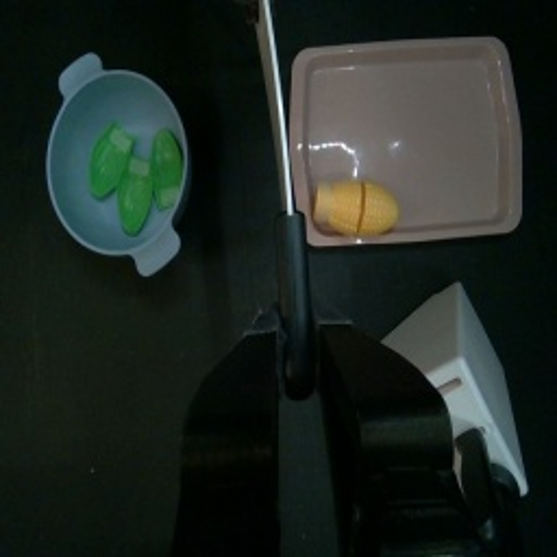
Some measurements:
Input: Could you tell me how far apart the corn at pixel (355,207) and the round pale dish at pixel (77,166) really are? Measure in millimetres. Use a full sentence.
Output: Going straight from the corn at pixel (355,207) to the round pale dish at pixel (77,166) covers 284 millimetres.
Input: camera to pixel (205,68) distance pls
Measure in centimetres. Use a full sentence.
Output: Relative to the camera, pixel (205,68) sits at a depth of 37 centimetres.
